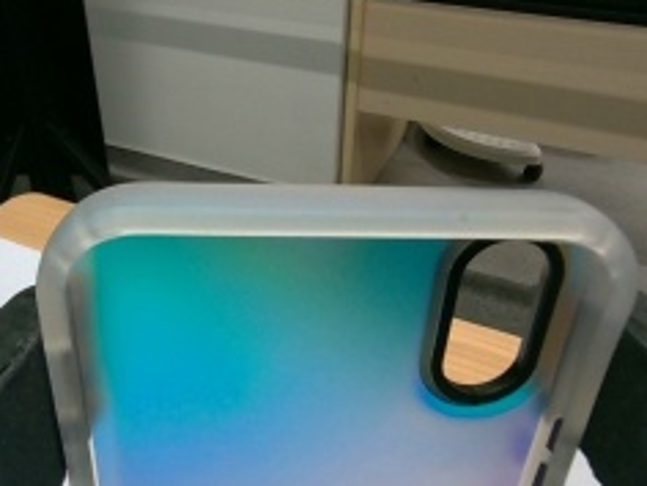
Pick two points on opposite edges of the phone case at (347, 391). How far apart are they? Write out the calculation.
Physical size ≈ 7.0 cm
Edge pixels: (56, 391), (596, 391)
Apparent size = 596 − 56 = 540 px
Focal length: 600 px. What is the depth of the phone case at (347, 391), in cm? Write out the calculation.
Distance = focal length × physical size / apparent size = 600 × 7.0 / 540 = 7.8 cm
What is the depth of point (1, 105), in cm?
152.9
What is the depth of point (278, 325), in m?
0.073
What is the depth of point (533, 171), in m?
1.800
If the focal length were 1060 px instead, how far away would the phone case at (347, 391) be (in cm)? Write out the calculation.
Distance = focal length × physical size / apparent size = 1060 × 7.0 / 540 = 13.7 cm
